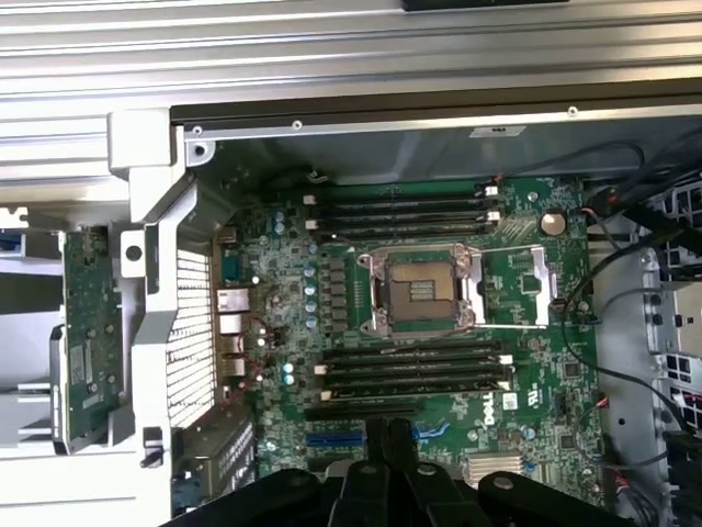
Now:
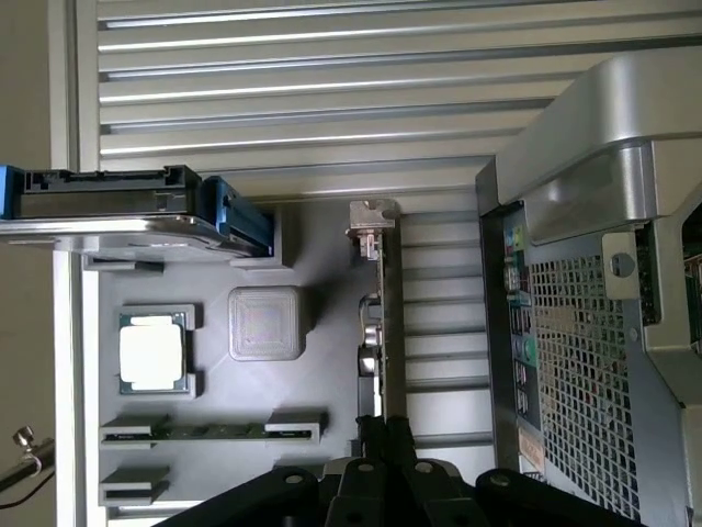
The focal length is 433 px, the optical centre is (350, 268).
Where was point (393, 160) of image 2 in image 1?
hidden
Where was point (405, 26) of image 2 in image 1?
[159, 63]
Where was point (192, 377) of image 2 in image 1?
out of view
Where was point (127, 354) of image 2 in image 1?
out of view
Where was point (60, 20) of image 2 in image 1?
out of view
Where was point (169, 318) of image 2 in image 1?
out of view
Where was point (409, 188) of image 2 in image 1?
hidden
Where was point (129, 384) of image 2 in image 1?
out of view
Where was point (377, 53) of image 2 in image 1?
[136, 85]
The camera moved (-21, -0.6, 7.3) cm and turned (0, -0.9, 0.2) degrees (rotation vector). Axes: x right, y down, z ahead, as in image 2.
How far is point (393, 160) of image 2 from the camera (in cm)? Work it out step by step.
Match in image 1: hidden, so can't triangulate
Estimated depth: about 31.5 cm
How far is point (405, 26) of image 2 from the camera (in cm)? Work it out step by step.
Match in image 1: (159, 63)
Lens distortion: small
Corrected for the turn = (159, 63) rotated by (0, 0.9, -0.2) degrees = (166, 65)
Disparity in x = 166 - 405 = -239 px
Pixels from centre = 166 - 350 = -184 px
Depth = (focal length * move right - pixels from centre * move ahead) / disparity = (433 * (-21) - (-184) * 7.3) / (-239) = (-9093 - (-1343.2)) / (-239) = -7749.8 / (-239) = 32.4 cm
